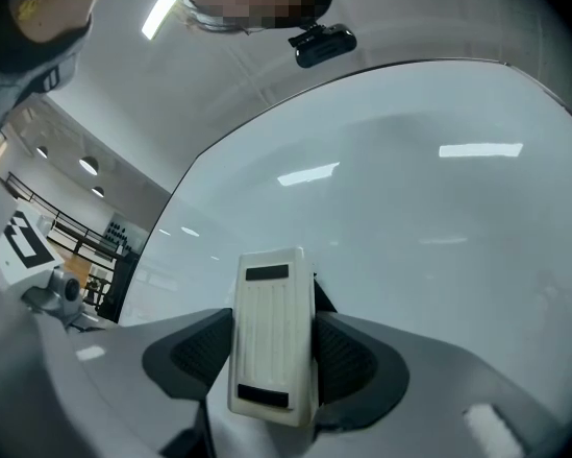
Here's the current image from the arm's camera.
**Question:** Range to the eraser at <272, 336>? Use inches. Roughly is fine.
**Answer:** 3 in.

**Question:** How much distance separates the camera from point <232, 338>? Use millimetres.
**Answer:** 83 mm.

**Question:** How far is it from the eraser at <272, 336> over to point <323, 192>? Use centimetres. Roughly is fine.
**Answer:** 15 cm.

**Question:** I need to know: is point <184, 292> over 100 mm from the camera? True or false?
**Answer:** True.

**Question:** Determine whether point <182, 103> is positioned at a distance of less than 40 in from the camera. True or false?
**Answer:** False.

